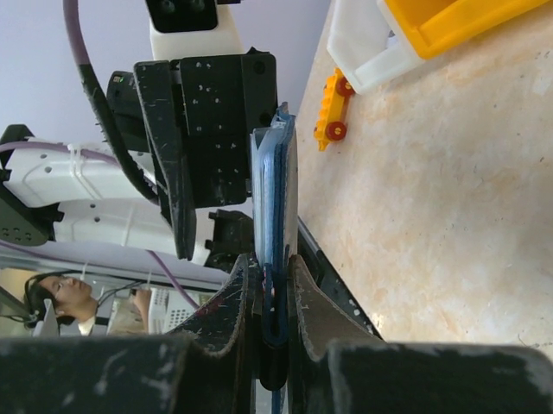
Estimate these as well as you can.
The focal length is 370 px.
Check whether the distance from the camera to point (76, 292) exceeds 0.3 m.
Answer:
Yes.
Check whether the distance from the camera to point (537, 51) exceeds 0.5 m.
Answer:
No.
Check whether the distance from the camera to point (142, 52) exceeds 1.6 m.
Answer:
No.
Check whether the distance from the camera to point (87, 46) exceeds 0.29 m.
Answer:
Yes.
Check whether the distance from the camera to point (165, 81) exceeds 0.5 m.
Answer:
No.
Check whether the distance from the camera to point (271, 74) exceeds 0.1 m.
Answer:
Yes.
